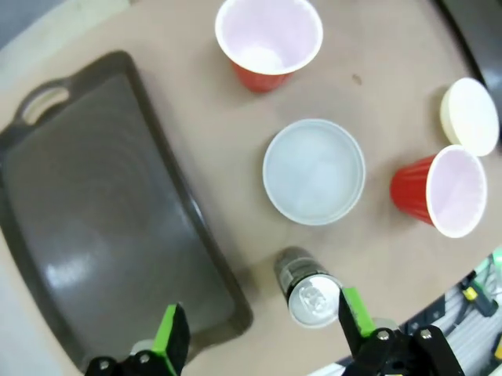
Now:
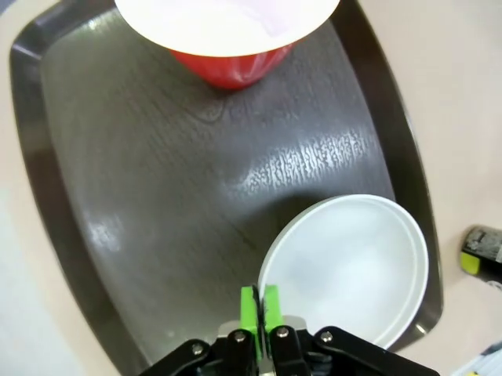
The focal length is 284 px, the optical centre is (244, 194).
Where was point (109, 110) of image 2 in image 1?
[23, 194]
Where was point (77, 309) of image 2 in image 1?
[27, 306]
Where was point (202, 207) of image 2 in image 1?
[73, 244]
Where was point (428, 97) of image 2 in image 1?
[222, 145]
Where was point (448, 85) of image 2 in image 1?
[248, 128]
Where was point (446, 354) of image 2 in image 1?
[315, 351]
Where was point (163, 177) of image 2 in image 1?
[52, 229]
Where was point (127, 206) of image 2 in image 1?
[39, 246]
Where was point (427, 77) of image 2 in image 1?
[222, 128]
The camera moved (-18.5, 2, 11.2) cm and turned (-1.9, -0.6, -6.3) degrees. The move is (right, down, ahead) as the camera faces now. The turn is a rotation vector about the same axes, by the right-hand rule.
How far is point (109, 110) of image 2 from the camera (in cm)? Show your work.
Same point in image 1: (23, 194)
Lens distortion: too large to triangulate
Estimated depth ~ 18.3 cm
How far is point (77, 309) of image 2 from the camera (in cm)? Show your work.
Same point in image 1: (27, 306)
Lens distortion: too large to triangulate
Estimated depth ~ 19.8 cm
